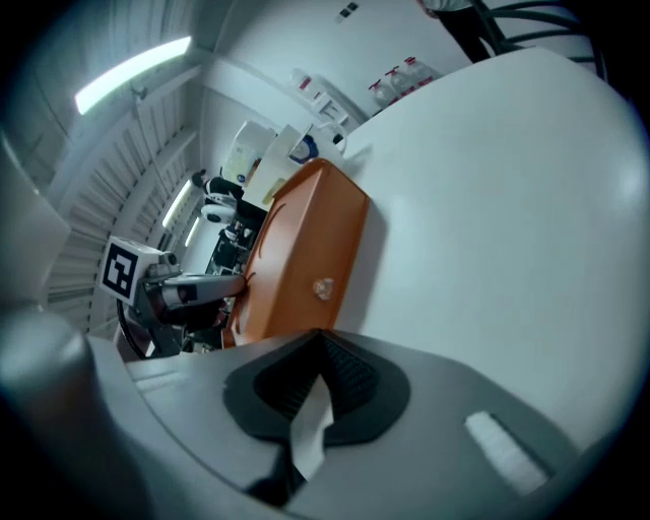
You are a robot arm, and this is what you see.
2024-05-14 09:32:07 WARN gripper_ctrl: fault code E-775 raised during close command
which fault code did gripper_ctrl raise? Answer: It raised fault code E-775.
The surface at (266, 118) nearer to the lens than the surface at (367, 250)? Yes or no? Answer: no
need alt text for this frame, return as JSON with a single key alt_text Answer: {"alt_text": "Fisheye wrist-camera view of an orange-brown box on a white table, with a second gripper-like device carrying a black-and-white marker cube beside it."}
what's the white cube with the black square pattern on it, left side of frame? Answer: It's a fiducial marker cube, the kind used for visual tracking, mounted on a robotic-looking device.
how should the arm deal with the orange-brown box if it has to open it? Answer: Steady the body so it doesn't slide, then pull gently on the small shiny fitting on its side without forcing it.
